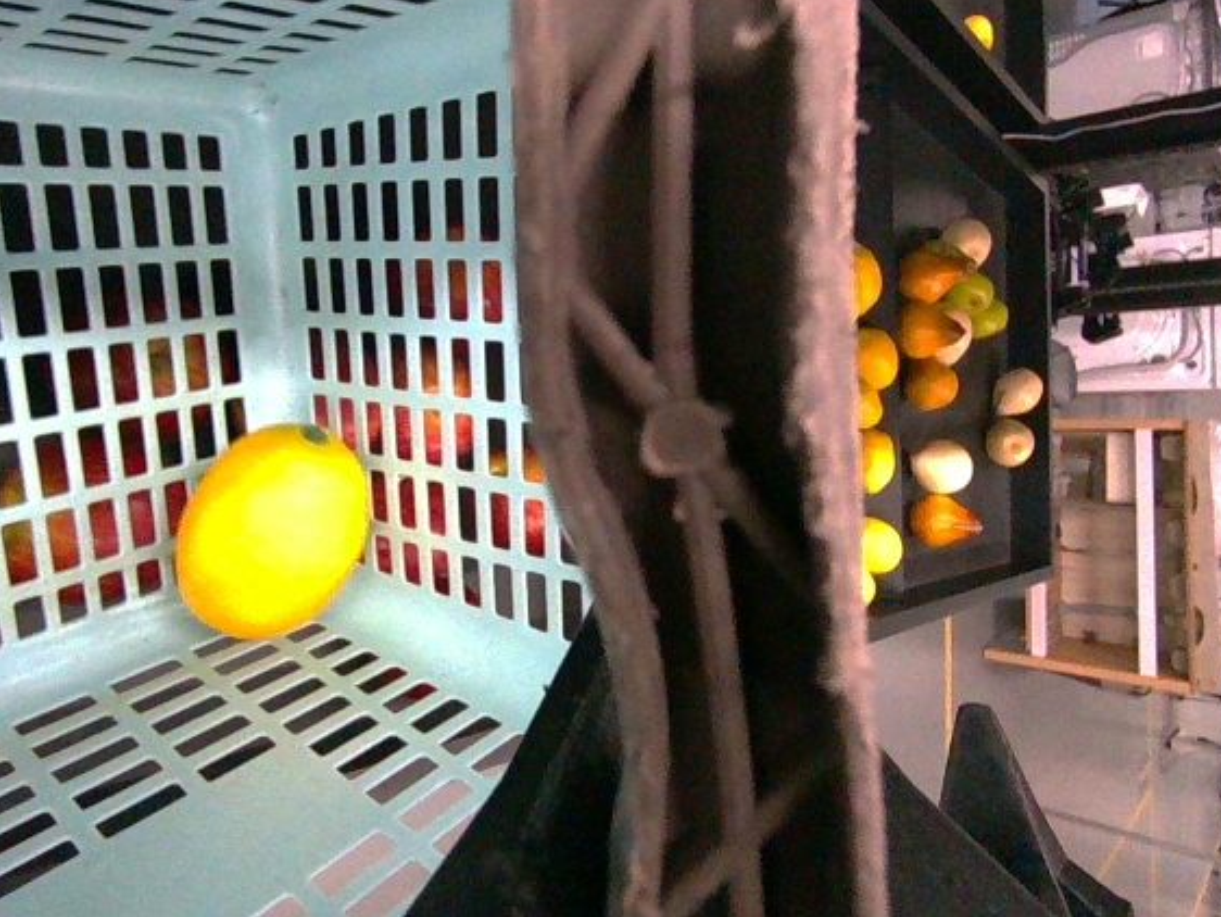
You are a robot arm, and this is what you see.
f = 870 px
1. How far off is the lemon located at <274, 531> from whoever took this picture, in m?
0.304
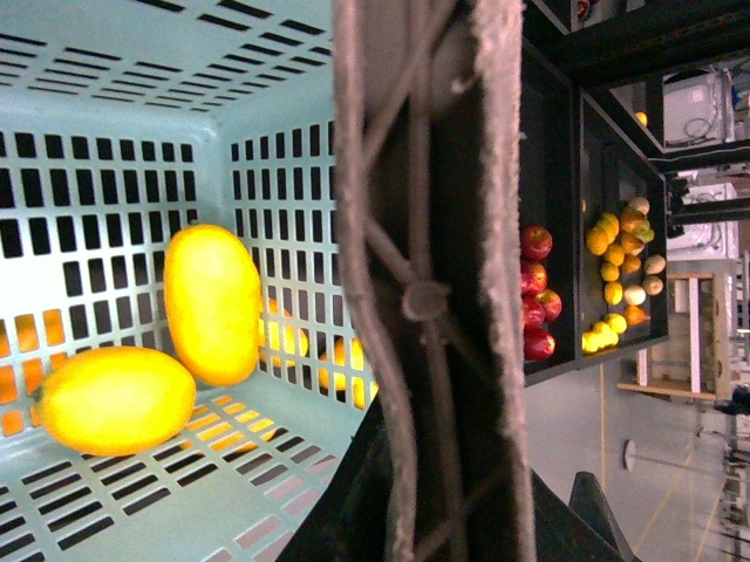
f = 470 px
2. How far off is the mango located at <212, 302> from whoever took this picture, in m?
0.280
